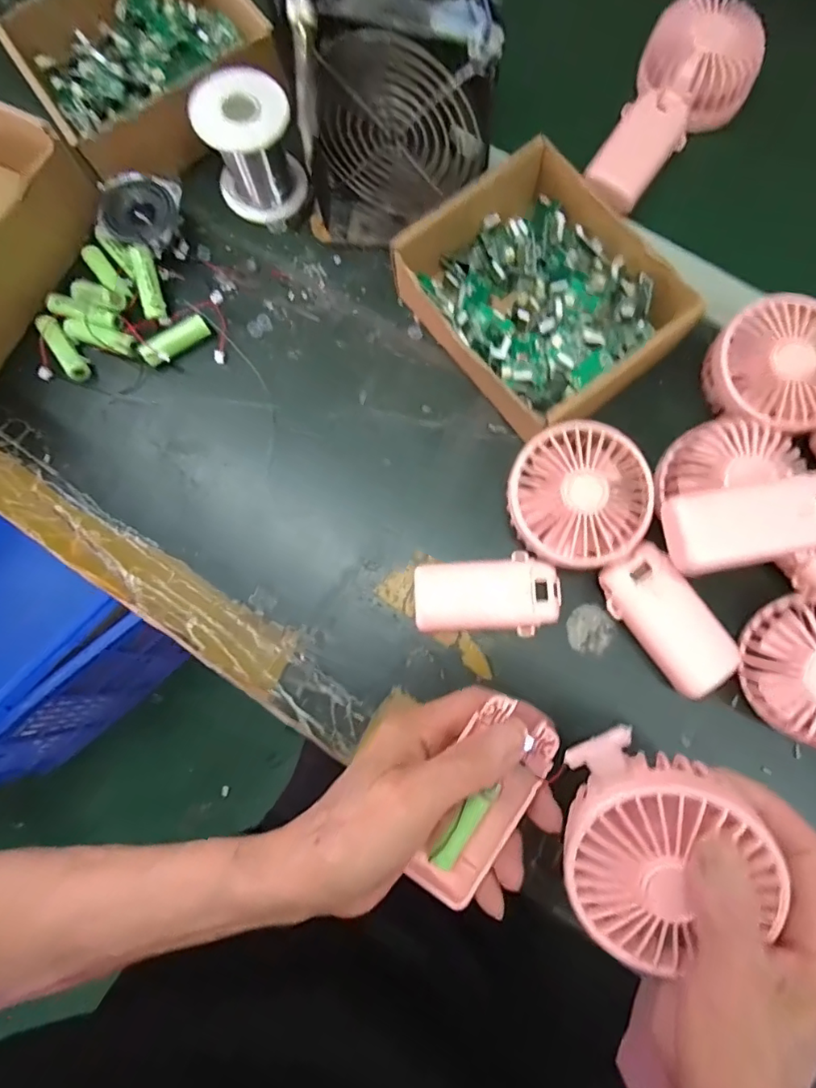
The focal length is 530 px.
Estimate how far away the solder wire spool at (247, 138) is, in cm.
38.6
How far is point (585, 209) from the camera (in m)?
0.344
